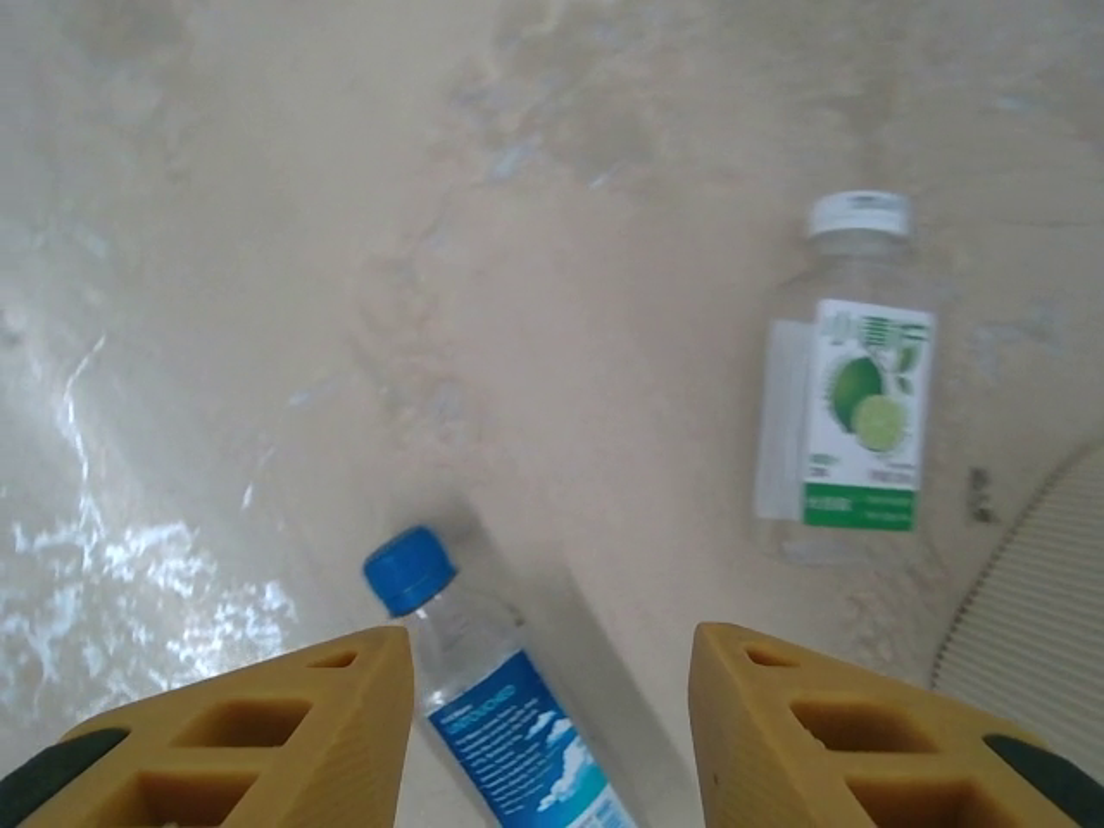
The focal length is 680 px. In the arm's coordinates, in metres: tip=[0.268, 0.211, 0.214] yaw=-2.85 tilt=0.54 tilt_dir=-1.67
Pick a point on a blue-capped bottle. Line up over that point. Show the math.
Blue-capped bottle: at (501, 716)
Going straight down, the gripper lands at: (451, 503)
Error right in the image ≈ 0.013 m
Error up in the image ≈ -0.068 m
Image right, in the arm's axes = (cos(yaw), sin(yaw)) = (cos(-2.85), sin(-2.85)) = (-0.958, -0.287)
Image up, in the arm's axes = (-sin(yaw), cos(yaw)) = (0.287, -0.958)
Move = error right × image right + error up × image up = 0.013 × (-0.958, -0.287) + (-0.068) × (0.287, -0.958) = (-0.032, 0.061) m
New position = tip + move = (0.268, 0.211) + (-0.032, 0.061) = (0.236, 0.272) m
Distance to move = √((-0.032)² + 0.061²) = 0.069 m
Lined up already (within 0.02 m)? 0.069 ≥ 0.02, so no
